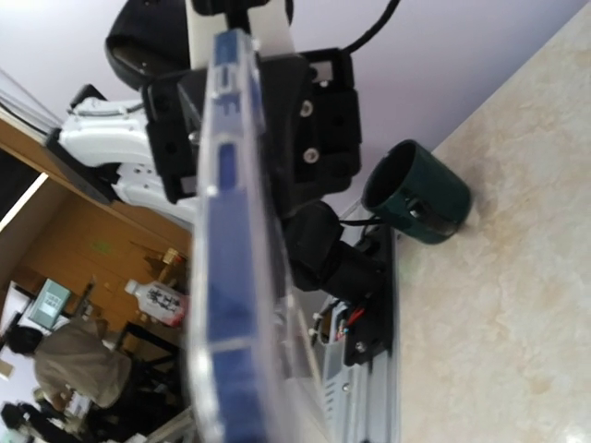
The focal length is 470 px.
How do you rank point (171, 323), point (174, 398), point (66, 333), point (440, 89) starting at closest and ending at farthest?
point (440, 89), point (171, 323), point (66, 333), point (174, 398)

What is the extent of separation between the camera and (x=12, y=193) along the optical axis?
210.92 inches

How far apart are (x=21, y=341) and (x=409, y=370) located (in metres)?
3.347

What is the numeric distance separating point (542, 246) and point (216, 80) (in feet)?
1.104

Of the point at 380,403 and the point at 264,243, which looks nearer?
the point at 264,243

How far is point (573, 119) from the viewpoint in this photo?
0.397 m

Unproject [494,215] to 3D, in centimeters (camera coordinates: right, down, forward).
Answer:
(19.8, -0.6, 43.6)

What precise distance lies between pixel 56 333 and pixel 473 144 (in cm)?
291.3

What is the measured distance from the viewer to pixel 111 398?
8.855 ft

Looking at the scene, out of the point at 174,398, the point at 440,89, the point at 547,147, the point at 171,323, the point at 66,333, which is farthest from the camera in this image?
the point at 174,398

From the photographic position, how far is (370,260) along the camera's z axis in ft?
1.798

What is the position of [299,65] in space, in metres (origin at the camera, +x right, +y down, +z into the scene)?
(0.004, -0.065, 0.191)

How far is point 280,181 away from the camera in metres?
0.148

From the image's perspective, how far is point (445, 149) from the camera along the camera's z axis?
593mm

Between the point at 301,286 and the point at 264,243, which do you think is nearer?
the point at 264,243

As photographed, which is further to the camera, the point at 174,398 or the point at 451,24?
the point at 174,398

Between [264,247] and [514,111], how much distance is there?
51.3cm

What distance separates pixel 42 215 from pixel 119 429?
3983 mm

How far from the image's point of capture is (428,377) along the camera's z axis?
39.7 centimetres

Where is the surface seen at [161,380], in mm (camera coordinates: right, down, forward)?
(-922, 1129, 3188)

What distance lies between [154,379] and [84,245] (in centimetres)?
348.5

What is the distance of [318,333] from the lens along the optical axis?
2.017 ft

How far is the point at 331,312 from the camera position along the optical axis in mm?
630
